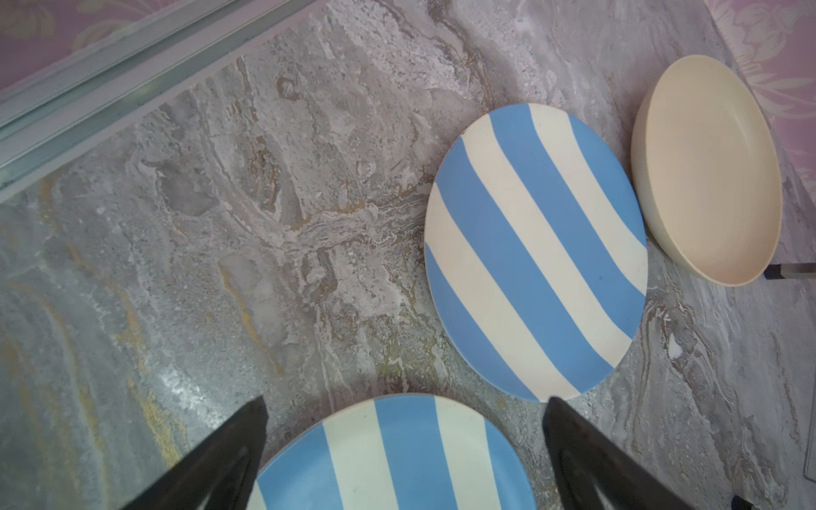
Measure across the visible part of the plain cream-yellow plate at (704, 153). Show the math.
Actual span ≈ 19.4 cm
Edge pixels: (688, 56), (723, 285)
Span in pixels = √((723 - 688)² + (285 - 56)²) = 232 px
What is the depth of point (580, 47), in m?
0.25
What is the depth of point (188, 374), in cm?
14.5
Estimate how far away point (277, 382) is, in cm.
15.8
